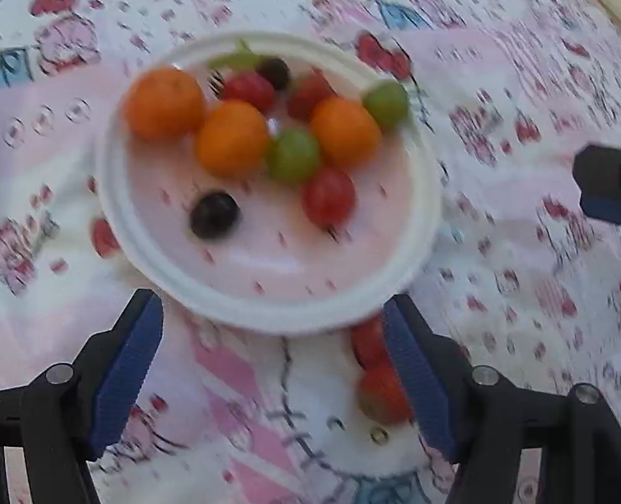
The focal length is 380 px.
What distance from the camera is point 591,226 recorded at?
251 millimetres

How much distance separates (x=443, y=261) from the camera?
0.759 ft

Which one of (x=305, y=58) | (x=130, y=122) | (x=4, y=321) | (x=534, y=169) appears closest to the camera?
(x=4, y=321)

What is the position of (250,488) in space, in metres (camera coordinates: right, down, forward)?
(-0.025, 0.112, 0.154)

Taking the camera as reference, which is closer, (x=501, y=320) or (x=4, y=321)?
(x=4, y=321)

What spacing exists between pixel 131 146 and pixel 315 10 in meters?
0.19

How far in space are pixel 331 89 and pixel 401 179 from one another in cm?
7.4

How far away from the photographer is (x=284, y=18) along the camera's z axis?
0.25m

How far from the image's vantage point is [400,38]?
267 mm

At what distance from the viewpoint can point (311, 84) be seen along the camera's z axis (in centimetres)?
22.2

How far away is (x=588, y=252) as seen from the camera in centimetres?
24.7

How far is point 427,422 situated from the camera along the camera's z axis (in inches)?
3.12

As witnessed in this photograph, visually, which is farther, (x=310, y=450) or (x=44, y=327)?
(x=310, y=450)

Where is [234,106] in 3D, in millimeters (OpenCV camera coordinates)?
(-40, -77, 191)

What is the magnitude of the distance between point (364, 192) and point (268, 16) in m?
0.15

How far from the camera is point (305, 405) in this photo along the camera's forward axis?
182 millimetres

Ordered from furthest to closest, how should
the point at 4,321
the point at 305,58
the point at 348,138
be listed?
the point at 305,58 > the point at 348,138 > the point at 4,321

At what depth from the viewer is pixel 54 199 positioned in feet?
0.57

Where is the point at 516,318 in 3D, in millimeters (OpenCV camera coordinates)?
(135, 47, 223)

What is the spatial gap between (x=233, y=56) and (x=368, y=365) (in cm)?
20.7

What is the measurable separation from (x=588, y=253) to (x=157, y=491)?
0.32 m

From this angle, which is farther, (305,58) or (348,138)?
(305,58)

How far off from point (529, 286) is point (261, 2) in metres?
0.29
